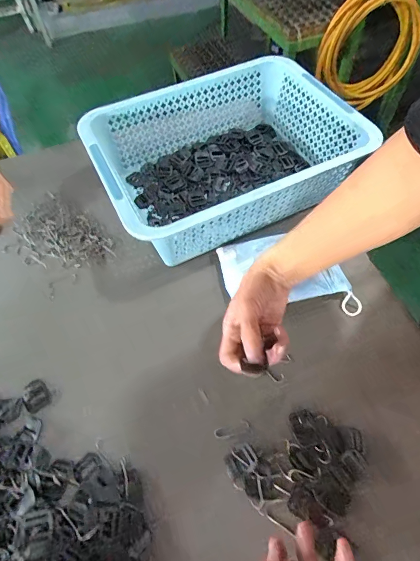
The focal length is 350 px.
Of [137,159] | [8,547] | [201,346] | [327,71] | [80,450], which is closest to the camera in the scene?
[8,547]

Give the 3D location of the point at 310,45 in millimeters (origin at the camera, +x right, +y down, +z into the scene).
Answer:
(361, -842, 1257)

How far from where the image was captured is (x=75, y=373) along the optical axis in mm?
459

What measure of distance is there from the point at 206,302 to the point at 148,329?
0.304 ft

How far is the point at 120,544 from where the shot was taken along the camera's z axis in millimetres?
351

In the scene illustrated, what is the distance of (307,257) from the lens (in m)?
0.369

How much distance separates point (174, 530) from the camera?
0.364 m

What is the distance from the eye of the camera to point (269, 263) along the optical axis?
1.237ft

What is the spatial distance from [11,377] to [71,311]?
113 millimetres

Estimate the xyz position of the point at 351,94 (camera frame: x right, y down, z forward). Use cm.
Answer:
(57.2, -74.8, 140.8)

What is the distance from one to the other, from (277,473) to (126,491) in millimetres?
166

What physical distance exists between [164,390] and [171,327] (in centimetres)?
8.8

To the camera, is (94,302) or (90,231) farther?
(90,231)

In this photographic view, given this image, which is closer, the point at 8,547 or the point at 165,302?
the point at 8,547

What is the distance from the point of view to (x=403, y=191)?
30.5cm

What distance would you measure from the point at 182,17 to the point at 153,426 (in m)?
2.777

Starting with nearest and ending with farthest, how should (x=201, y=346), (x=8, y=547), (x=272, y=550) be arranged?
1. (x=272, y=550)
2. (x=8, y=547)
3. (x=201, y=346)

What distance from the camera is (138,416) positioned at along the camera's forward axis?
0.430m

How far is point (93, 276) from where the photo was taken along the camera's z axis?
1.760 feet

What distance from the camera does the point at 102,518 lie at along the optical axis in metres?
0.362

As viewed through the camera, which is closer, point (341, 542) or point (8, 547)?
point (341, 542)

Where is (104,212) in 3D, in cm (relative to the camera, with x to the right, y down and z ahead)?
(-18.0, -11.5, 59.7)

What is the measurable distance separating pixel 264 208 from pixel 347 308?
18.4 cm
